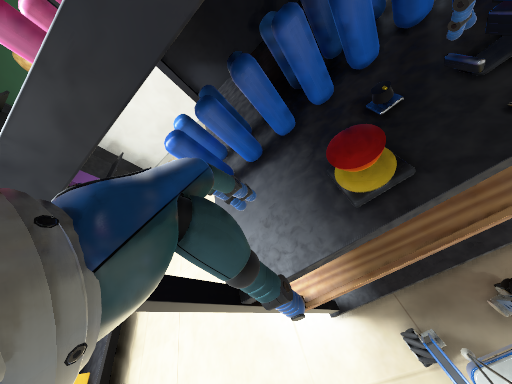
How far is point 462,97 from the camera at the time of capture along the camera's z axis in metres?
0.368

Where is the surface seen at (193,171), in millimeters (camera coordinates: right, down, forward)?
(-36, -12, 106)

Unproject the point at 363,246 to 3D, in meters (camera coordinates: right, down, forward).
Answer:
(0.415, 0.210, 0.708)

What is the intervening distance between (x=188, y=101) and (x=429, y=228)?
412.7 cm

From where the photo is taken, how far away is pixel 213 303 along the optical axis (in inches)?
16.07

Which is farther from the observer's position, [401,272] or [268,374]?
[268,374]

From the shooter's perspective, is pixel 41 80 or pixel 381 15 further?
pixel 381 15

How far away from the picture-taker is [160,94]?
3494 millimetres

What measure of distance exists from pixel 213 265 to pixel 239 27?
160.1 centimetres

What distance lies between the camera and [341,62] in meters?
0.652

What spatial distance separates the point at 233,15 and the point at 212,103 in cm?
109.4

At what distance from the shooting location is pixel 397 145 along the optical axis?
15.94 inches

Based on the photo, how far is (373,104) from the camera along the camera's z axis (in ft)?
1.571

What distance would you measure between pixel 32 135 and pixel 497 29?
0.669m

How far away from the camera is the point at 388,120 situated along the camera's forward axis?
1.457ft

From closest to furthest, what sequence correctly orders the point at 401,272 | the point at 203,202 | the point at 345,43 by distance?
the point at 203,202 < the point at 345,43 < the point at 401,272

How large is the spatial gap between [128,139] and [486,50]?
4.831 meters

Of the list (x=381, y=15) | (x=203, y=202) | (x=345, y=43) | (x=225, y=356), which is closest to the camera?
(x=203, y=202)

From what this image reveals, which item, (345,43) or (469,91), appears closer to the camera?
(469,91)

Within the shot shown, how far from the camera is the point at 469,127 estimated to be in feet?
1.113

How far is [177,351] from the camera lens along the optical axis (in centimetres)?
164.9

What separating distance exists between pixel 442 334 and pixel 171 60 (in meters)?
2.097

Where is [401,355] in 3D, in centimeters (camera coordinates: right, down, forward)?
(66.3, 74.5, 83.6)
